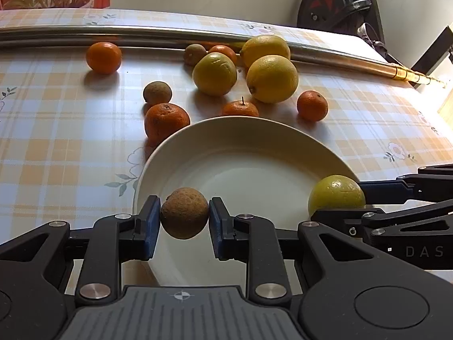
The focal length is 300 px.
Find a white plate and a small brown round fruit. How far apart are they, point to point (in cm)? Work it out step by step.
White plate: pixel (262, 166), depth ≈ 25.9 cm
Small brown round fruit: pixel (158, 92), depth ≈ 28.6 cm
Offset across the image ≈ 11.7 cm
Depth offset = 28.6 - 25.9 = 2.7 cm
Total distance = √(offset across the image² + depth offset²) = √(11.7² + 2.7²) = 12.0 cm
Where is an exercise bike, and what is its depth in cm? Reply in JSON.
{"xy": [339, 4], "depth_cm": 110.8}
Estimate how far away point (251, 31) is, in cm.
49.2
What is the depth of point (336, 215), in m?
0.17
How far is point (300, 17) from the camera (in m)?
1.40
